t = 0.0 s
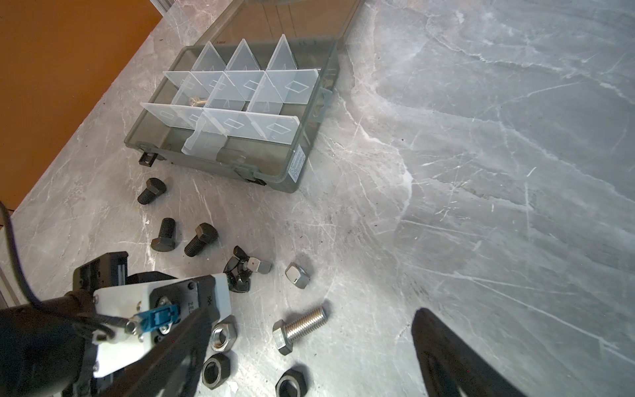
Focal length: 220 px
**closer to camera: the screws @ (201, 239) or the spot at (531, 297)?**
The spot at (531, 297)

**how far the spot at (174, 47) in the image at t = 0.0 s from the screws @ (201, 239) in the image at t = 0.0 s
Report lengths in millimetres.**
488 mm

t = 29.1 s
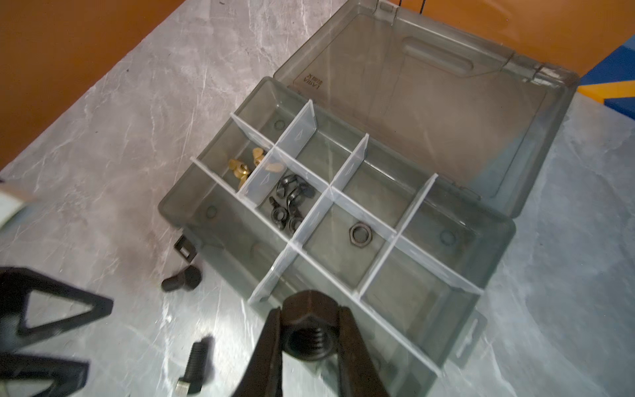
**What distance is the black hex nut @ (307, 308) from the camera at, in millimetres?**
81 mm

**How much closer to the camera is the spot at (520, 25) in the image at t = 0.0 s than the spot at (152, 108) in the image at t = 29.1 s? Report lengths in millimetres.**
94 mm

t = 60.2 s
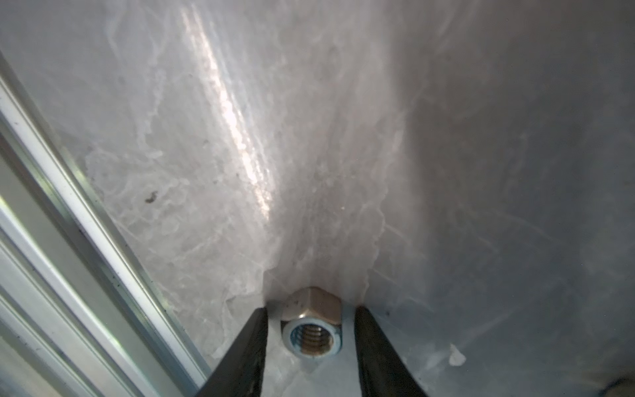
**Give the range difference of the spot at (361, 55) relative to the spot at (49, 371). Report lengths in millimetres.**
-75 mm

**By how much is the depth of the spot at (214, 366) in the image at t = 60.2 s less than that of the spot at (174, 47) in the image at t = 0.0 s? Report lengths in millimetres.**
405 mm

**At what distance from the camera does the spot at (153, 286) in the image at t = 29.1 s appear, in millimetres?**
275 mm

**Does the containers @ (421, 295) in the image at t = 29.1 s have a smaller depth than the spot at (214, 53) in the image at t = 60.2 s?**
No

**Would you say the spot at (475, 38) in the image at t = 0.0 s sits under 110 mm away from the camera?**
No

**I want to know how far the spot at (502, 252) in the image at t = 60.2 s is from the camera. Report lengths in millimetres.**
79 mm

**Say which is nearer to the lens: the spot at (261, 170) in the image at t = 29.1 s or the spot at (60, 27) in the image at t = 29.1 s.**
The spot at (261, 170) in the image at t = 29.1 s

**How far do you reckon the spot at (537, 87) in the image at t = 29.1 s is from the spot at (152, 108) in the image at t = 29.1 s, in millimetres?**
535 mm

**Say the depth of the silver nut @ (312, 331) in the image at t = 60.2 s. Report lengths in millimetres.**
89 mm

